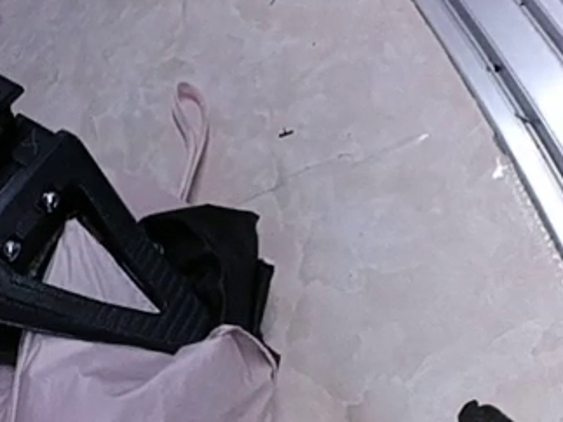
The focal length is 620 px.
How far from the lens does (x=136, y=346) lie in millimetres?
179

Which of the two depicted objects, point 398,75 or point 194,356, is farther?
point 398,75

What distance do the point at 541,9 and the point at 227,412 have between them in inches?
8.10

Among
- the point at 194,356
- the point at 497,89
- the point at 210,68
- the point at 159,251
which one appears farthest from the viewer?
the point at 210,68

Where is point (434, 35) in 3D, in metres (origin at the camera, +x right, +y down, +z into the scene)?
(0.069, -0.076, 0.260)

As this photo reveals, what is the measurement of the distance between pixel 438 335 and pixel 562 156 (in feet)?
0.26

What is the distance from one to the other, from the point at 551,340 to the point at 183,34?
0.770ft

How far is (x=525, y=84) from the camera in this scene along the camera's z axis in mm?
232

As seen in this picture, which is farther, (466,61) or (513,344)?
(466,61)

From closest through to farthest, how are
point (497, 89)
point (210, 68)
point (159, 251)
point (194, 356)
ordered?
point (194, 356) < point (159, 251) < point (497, 89) < point (210, 68)

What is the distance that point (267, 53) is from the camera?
0.29 metres

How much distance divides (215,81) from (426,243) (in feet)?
0.44

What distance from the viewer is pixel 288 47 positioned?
0.936 feet

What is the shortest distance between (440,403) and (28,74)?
11.84 inches

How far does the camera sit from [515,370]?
0.19 metres

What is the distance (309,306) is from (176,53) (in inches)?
6.24

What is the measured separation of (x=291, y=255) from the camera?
0.24m

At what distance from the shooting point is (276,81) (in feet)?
0.91

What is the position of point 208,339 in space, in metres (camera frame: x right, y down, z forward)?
(-0.021, 0.037, 0.175)

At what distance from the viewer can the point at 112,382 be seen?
16.5 cm

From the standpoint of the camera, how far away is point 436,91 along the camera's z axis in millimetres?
246

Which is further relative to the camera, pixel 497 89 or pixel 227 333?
pixel 497 89

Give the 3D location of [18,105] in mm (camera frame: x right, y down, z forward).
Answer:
(-157, -61, 340)
